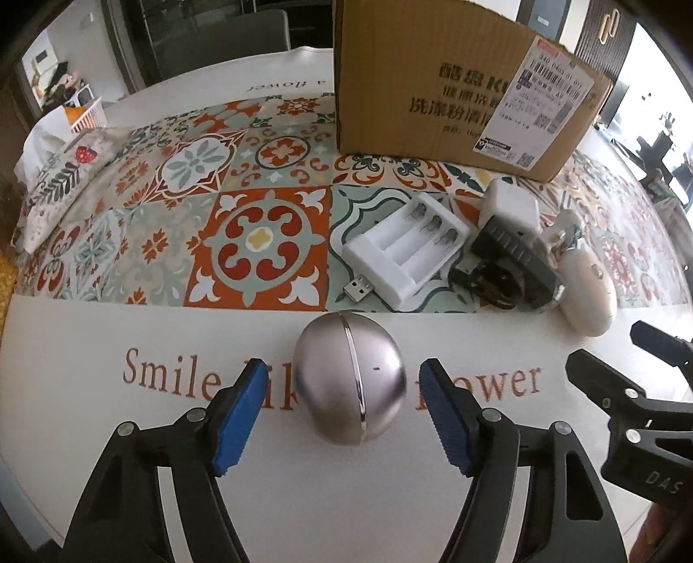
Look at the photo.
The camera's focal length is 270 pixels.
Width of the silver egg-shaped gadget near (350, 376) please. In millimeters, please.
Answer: 49 millimeters
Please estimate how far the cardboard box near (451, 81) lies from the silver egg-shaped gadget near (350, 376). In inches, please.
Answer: 7.8 inches
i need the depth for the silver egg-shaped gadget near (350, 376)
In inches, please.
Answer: 4.2 inches
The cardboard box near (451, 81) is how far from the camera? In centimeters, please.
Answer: 13.1 centimeters
